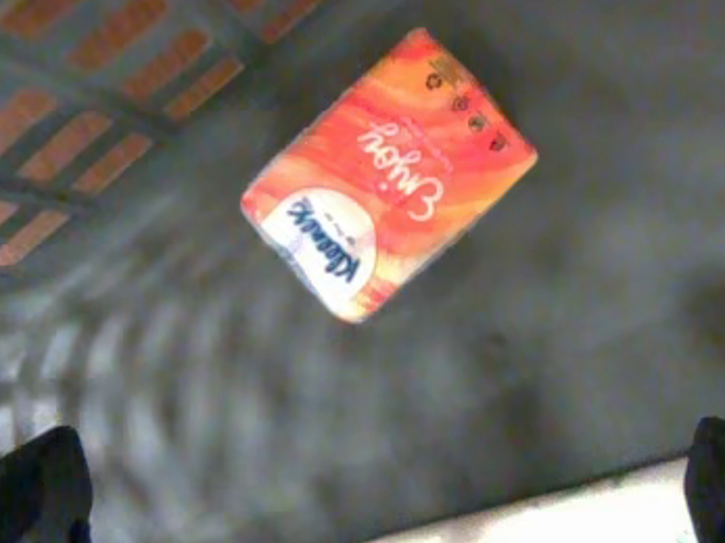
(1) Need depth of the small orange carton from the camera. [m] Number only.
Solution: 0.19
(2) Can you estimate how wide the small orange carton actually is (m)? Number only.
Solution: 0.05
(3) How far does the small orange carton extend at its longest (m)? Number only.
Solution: 0.07
